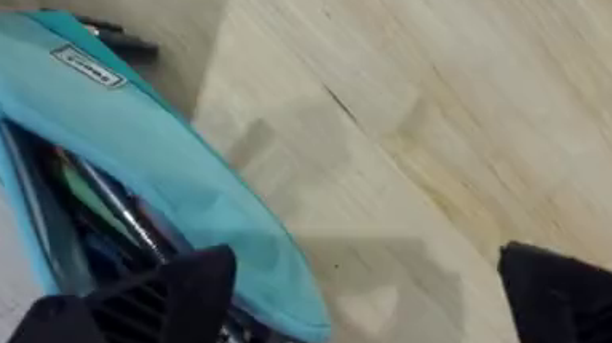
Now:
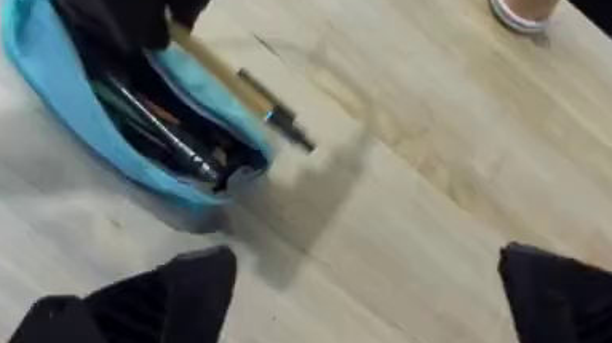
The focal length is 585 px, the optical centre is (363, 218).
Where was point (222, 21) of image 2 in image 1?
[286, 72]
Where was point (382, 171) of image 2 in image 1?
[476, 299]
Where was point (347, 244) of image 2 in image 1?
out of view
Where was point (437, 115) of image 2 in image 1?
[563, 217]
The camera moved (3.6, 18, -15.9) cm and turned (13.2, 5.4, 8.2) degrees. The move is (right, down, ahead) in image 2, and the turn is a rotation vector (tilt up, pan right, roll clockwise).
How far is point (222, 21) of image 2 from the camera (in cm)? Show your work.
Same point in image 1: (286, 72)
Lens distortion: small
Without the rotation = (286, 72) rotated by (-13.2, -5.4, -8.2) degrees = (222, 224)
Shift in y = 224 − 21 = 203 px
Pixels from centre = 224 − 218 = 6 px
Depth = (focal length × move down − pixels from centre × move ahead) ÷ shift = (585 × 18 − 6 × (-15.9)) ÷ 203 = (10530 − (-95.4)) ÷ 203 = 10625.4 ÷ 203 = 52.3 cm
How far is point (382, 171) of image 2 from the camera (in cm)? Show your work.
Same point in image 1: (476, 299)
Lens distortion: small
Without the rotation = (476, 299) rotated by (-13.2, -5.4, -8.2) degrees = (445, 427)
Shift in y = 427 − 171 = 256 px
Pixels from centre = 427 − 218 = 209 px
Depth = (focal length × move down − pixels from centre × move ahead) ÷ shift = (585 × 18 − 209 × (-15.9)) ÷ 256 = (10530 − (-3323.1)) ÷ 256 = 13853.1 ÷ 256 = 54.1 cm
